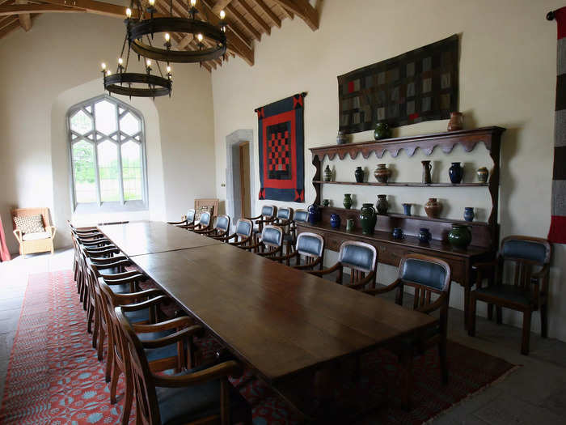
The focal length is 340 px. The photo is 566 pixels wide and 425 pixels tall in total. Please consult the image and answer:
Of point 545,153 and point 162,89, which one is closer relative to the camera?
point 545,153

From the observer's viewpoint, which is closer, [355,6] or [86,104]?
[355,6]

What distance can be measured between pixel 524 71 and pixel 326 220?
292cm

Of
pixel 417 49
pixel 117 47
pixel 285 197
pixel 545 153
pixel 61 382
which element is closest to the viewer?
pixel 61 382

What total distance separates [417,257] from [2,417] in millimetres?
2791

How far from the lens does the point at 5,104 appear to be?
655cm

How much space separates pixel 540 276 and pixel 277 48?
5.29 metres

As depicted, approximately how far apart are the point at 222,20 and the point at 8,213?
632cm

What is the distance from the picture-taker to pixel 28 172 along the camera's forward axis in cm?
685

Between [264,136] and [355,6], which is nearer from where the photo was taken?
[355,6]

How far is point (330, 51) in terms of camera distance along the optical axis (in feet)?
16.4

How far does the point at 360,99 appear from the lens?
455 cm

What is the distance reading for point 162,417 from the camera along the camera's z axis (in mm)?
1399

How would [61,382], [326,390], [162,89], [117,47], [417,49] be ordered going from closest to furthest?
[326,390] < [61,382] < [417,49] < [162,89] < [117,47]

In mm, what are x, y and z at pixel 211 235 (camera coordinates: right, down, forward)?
(-970, 318, 4668)

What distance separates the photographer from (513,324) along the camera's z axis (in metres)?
3.13

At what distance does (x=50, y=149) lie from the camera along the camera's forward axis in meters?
7.02

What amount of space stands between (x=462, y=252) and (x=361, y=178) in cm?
171

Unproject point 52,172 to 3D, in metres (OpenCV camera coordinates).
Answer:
(-4.75, -0.83, 7.09)

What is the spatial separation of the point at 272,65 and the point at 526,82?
4326 millimetres

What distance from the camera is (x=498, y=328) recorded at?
3078 mm

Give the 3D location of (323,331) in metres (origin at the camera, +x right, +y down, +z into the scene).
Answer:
(0.18, 0.54, 1.56)

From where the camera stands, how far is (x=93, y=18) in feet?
23.7
